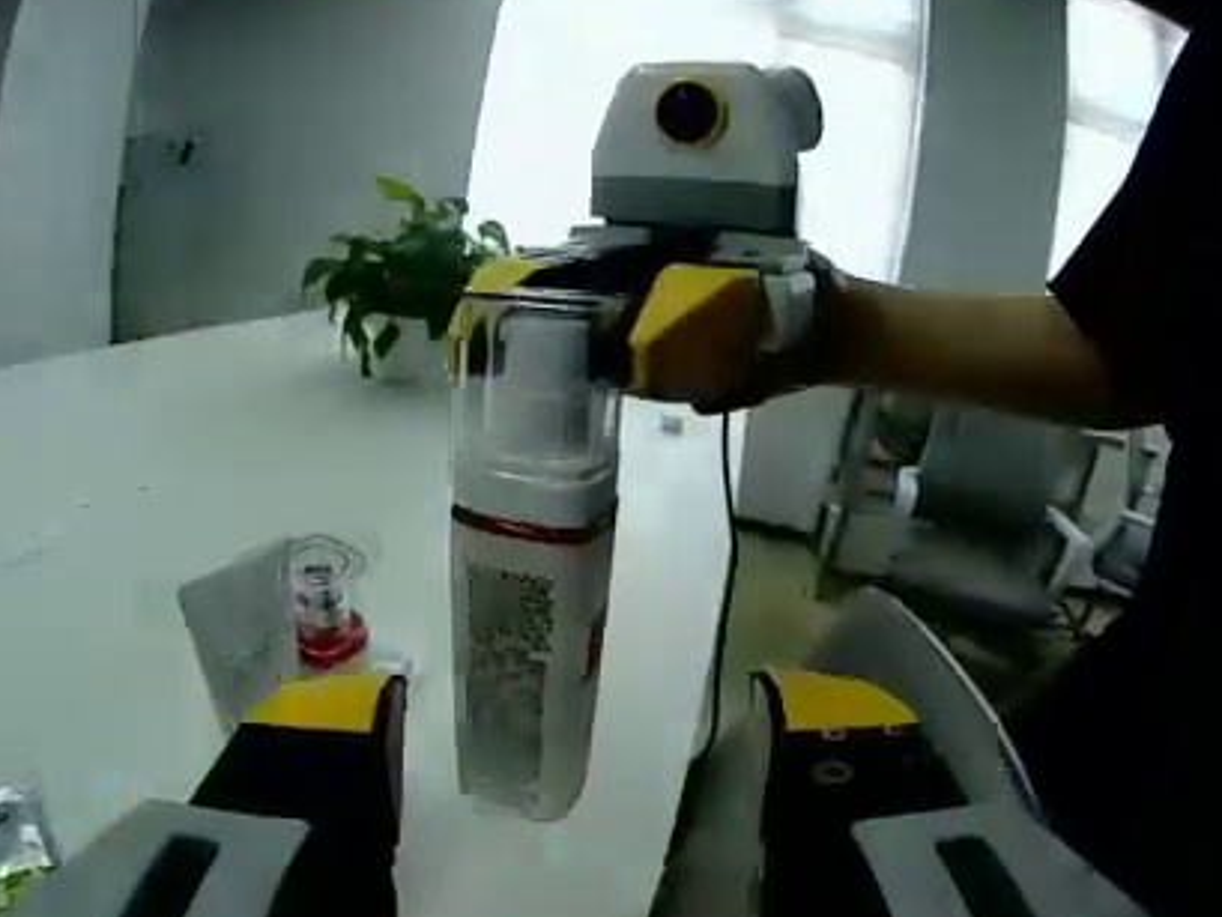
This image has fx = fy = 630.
(1) To grasp the slim white bottle, what opening width is needed (cm)? Digits only.
Solution: 2.9
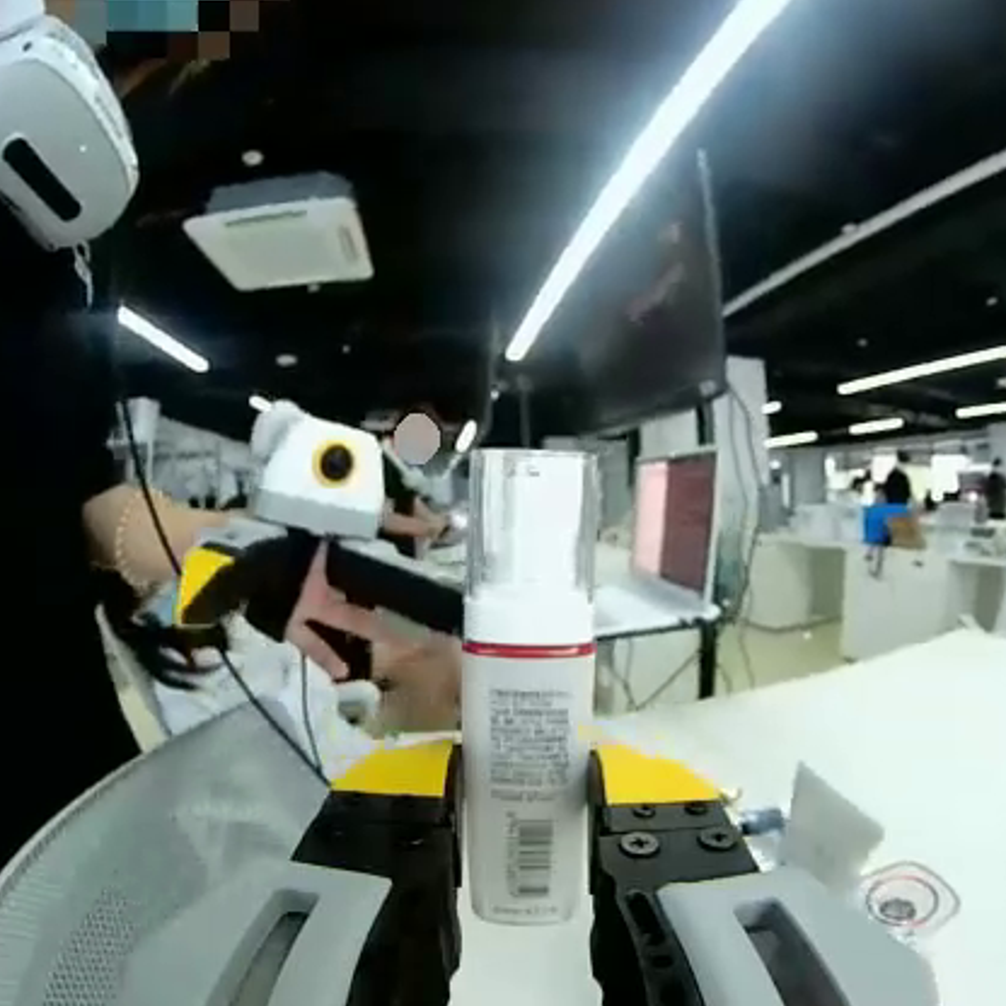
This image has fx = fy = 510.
(2) To grasp the bigger white bottle, what opening width is needed (cm)? Digits only.
Solution: 2.7
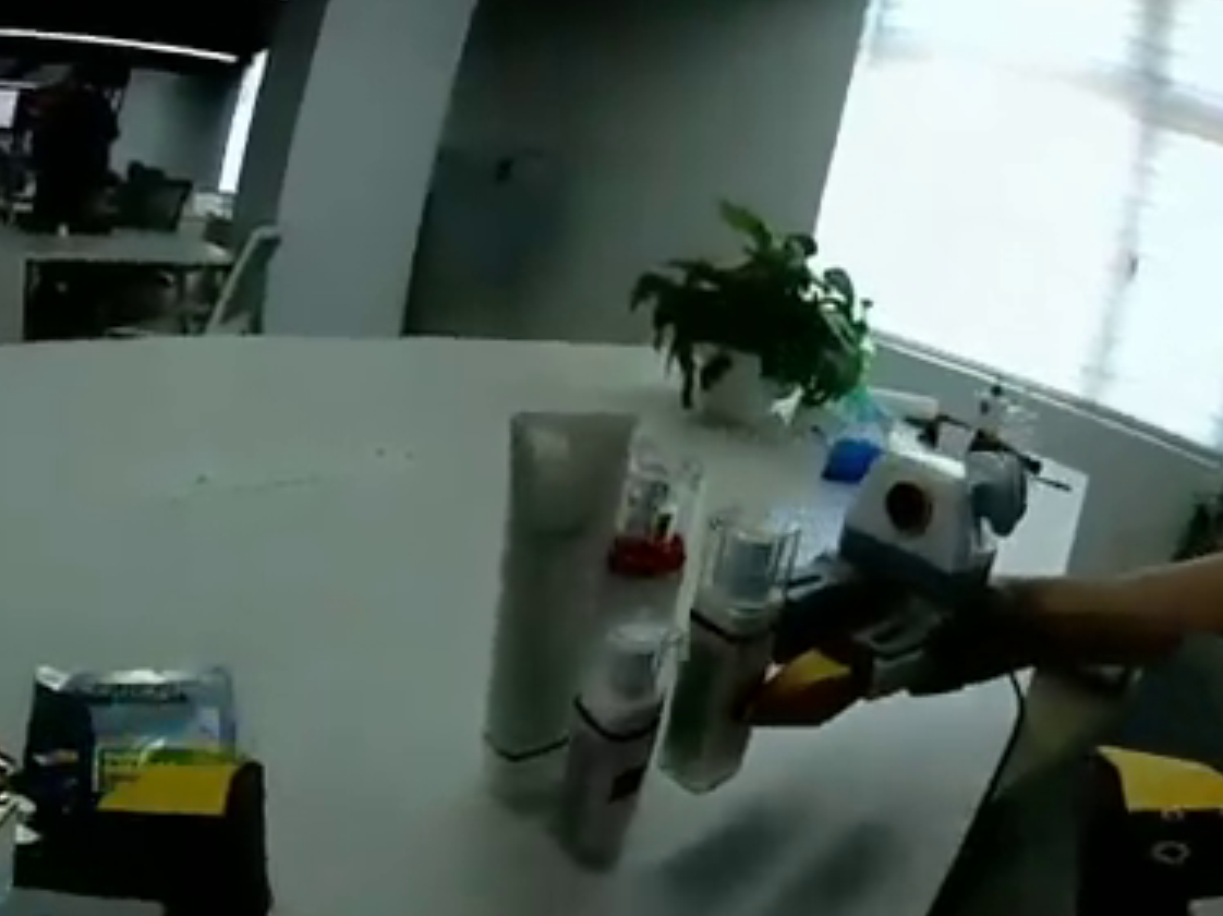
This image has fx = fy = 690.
(3) To grasp the bottle at (747, 557), what opening width is needed (cm)? Digits only.
Solution: 3.1
